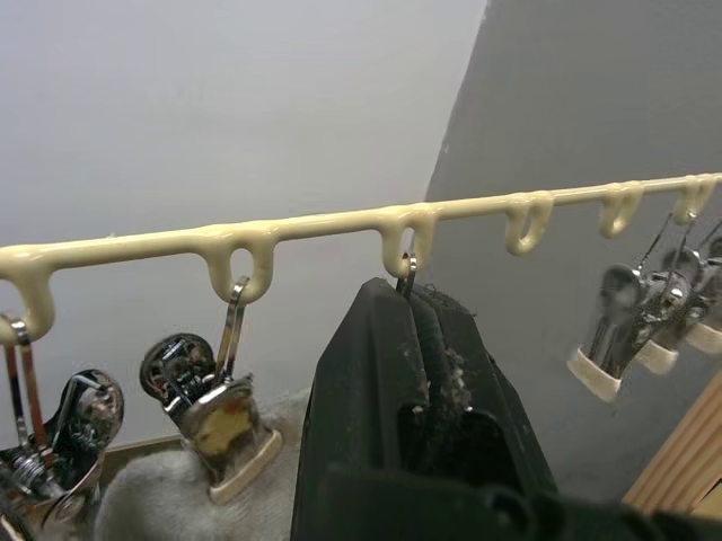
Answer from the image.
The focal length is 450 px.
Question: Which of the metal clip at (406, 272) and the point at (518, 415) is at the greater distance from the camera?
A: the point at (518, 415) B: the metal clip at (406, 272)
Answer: B

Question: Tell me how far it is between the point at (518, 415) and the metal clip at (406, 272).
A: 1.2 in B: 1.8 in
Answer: B

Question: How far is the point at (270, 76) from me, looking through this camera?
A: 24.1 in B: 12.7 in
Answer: A

